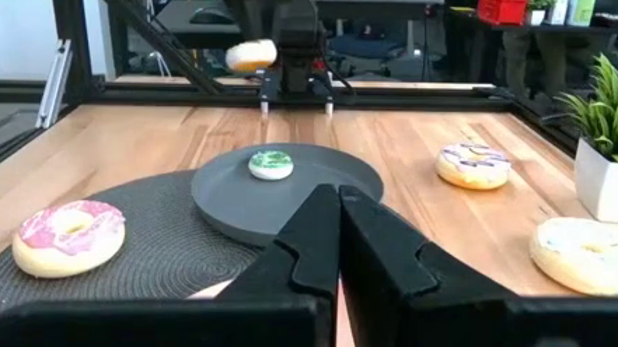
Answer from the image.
### Pretend the robot grabs the pale white-iced donut at column 472, row 165 and brings it to the grey plate at column 248, row 206. Does the gripper carry it left or right in the frame?
left

### Would the robot find the pale white-iced donut at column 472, row 165 narrow enough for its fingers, which open to 2 inches? Return a boolean.
false

### As the camera sees it, how much left or right, up or down, and forward or back does the pale white-iced donut at column 472, row 165 need to travel to get to the pink-iced donut at column 70, row 237?
left by 14.8 inches / down by 1.7 inches / back by 6.0 inches

